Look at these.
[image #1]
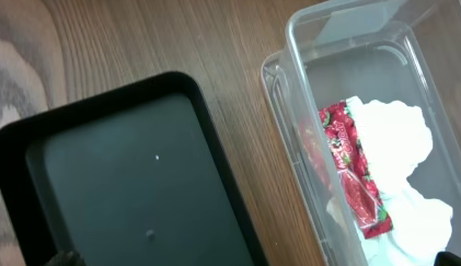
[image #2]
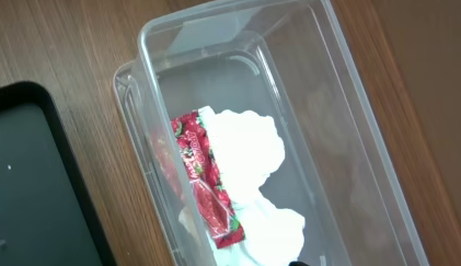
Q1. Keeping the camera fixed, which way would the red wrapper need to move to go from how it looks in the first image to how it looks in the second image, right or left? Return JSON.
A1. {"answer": "left"}

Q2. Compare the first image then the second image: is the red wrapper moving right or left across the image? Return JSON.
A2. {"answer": "left"}

